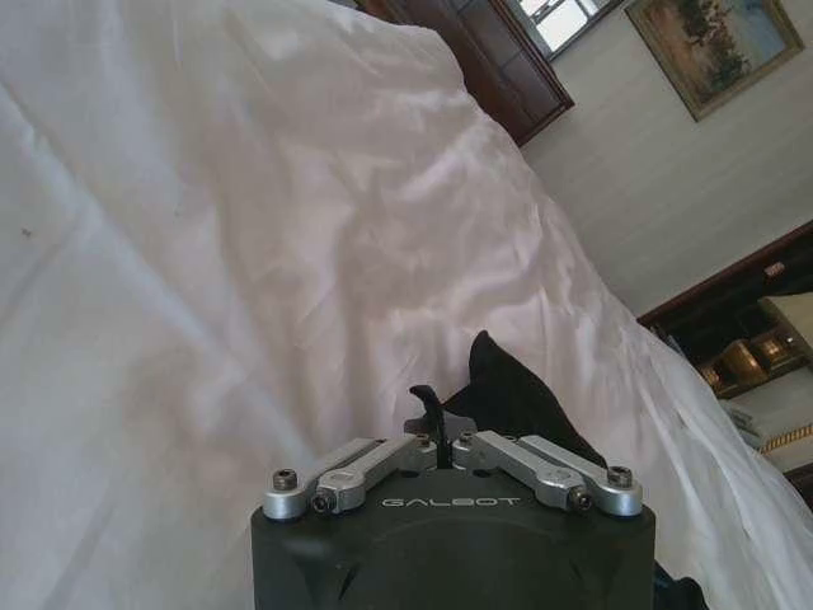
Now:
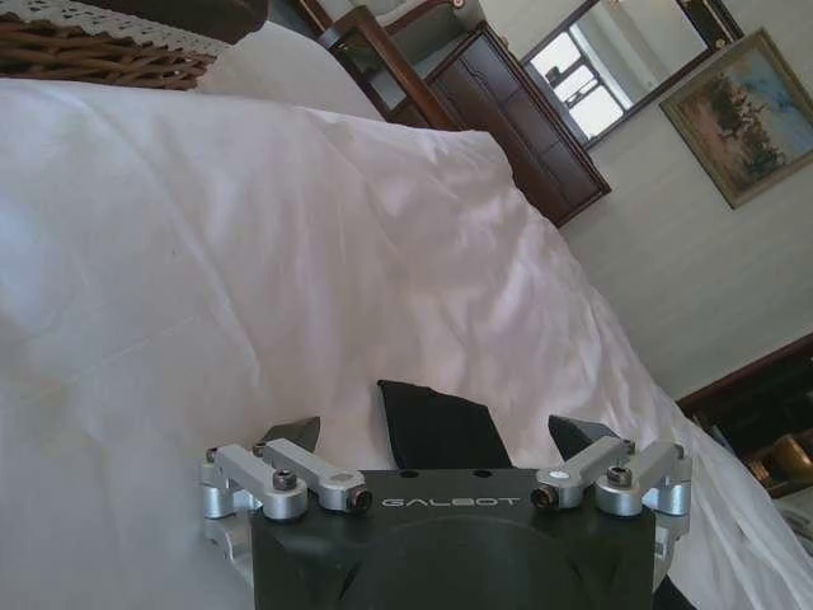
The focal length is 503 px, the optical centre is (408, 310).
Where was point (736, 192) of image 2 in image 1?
[699, 104]
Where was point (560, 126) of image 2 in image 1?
[522, 36]
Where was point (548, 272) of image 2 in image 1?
[489, 167]
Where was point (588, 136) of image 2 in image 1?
[553, 48]
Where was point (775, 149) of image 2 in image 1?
[740, 56]
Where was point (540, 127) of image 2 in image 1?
[500, 37]
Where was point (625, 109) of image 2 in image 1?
[590, 16]
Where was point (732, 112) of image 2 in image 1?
[698, 16]
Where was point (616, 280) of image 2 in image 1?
[581, 199]
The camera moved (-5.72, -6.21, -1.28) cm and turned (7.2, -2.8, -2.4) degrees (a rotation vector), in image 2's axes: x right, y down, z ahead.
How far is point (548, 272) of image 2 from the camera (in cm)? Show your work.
In image 1: (489, 167)
Lens distortion: small
With the camera's turn undone = (489, 167) rotated by (-7.2, 2.8, 2.4) degrees = (516, 236)
Shift in y = 236 - 272 = -36 px
Pixels from centre = 236 - 310 = -74 px
Depth = (focal length × move down - pixels from centre × move ahead) / shift = (503 × (-6.21) - (-74) × (-1.28)) / (-36) = (-3123.63 - 94.72) / (-36) = -3218.35 / (-36) = 89.4 cm
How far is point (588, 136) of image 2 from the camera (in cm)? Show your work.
In image 1: (553, 48)
Lens distortion: small
With the camera's turn undone = (553, 48) rotated by (-7.2, 2.8, 2.4) degrees = (581, 127)
Shift in y = 127 - 136 = -9 px, too small to triangulate
Depth by eye ≈ 306.8 cm
